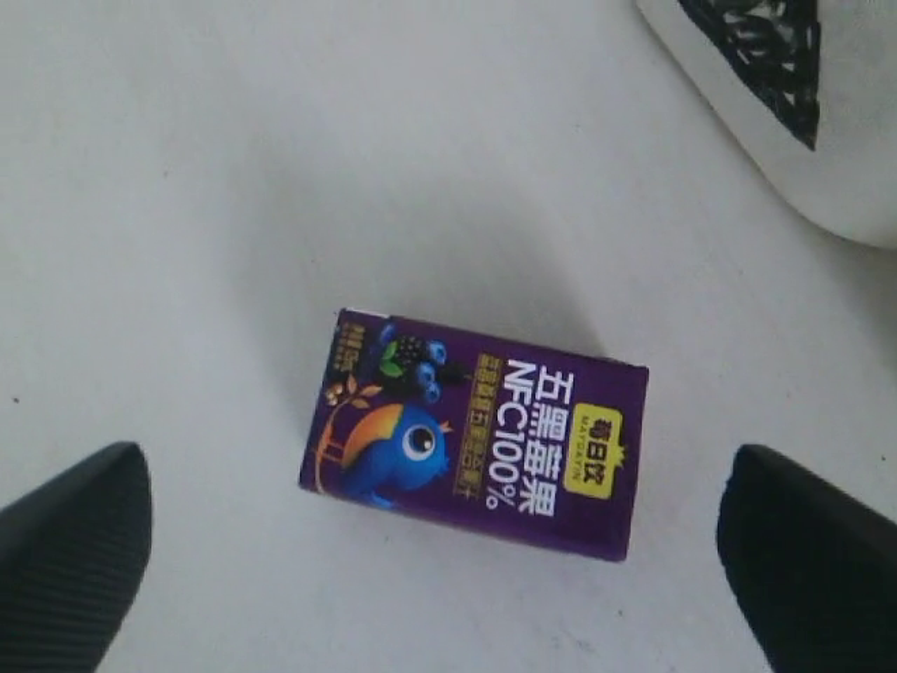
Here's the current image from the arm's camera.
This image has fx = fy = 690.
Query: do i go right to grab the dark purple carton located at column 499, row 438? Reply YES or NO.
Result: YES.
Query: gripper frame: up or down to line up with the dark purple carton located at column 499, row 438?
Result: Down.
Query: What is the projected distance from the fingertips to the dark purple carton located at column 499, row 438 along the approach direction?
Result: 5.8 centimeters.
